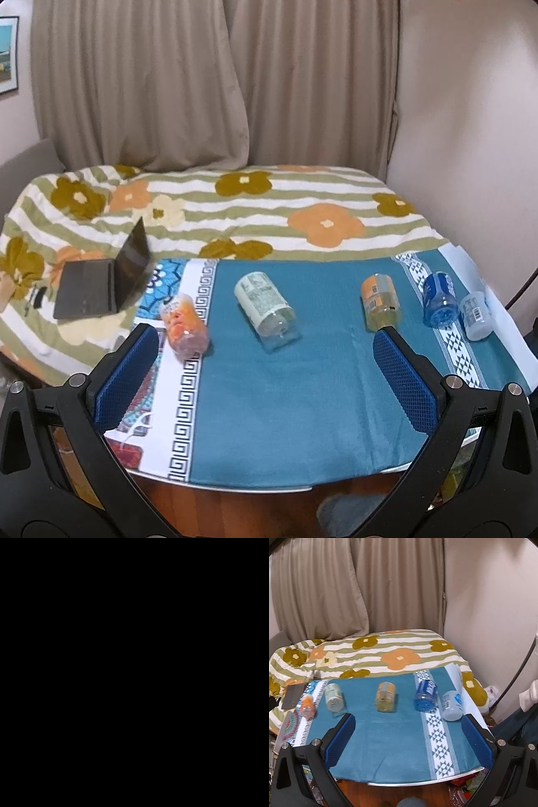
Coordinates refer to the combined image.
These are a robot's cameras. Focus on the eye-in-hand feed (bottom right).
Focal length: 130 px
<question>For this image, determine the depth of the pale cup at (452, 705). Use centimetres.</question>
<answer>33.5 centimetres</answer>
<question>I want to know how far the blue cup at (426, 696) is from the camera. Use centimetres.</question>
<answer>36.1 centimetres</answer>
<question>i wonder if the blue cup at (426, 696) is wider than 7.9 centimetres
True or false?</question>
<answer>false</answer>
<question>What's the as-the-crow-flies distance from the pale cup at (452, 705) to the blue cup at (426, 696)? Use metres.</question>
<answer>0.080 metres</answer>
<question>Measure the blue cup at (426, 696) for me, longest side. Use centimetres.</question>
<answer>10.5 centimetres</answer>
